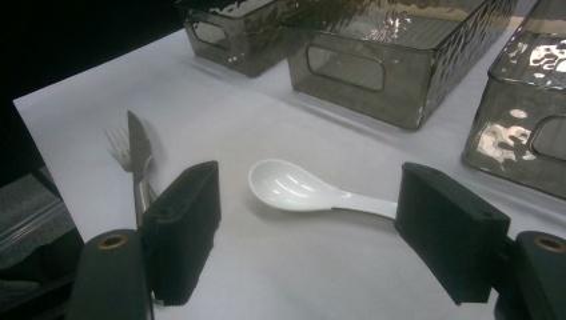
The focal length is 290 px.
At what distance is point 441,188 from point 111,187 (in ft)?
0.921

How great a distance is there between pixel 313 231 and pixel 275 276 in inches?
1.60

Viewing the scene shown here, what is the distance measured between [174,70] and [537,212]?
0.440m

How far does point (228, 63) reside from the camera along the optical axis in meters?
0.392

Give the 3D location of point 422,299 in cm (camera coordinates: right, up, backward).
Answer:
(8.0, -7.9, -16.4)

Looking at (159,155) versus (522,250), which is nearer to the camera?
(522,250)

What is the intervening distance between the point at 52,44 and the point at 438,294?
3.656 ft

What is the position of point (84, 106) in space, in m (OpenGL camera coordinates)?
(-0.269, 0.075, -0.392)

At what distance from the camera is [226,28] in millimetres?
344

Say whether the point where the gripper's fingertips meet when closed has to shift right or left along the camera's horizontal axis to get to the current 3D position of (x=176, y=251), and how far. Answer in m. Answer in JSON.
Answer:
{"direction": "left", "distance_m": 0.033}

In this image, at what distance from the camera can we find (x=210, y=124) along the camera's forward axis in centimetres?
31.5

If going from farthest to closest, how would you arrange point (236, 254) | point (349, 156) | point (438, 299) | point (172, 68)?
point (172, 68) > point (349, 156) > point (236, 254) > point (438, 299)

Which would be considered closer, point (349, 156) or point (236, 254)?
point (236, 254)

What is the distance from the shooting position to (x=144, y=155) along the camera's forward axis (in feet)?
0.892

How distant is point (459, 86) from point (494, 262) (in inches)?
11.06

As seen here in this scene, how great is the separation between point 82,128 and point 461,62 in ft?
1.391

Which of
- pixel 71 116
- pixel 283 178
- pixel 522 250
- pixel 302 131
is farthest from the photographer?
pixel 71 116

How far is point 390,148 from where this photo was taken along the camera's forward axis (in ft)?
0.818

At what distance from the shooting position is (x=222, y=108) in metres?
0.334

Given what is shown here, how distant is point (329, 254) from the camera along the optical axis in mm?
192

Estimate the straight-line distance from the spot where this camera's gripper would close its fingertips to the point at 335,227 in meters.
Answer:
0.105

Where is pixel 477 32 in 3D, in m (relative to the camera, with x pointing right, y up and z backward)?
(0.182, 0.120, -0.268)

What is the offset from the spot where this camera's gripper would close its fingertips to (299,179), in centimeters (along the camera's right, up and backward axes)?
(0.5, -0.6, -11.3)

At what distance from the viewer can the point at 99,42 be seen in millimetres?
858

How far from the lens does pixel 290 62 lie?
12.21 inches

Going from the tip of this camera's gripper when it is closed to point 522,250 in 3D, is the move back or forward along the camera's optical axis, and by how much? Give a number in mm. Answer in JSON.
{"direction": "back", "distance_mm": 52}

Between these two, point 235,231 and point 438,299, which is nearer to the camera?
point 438,299
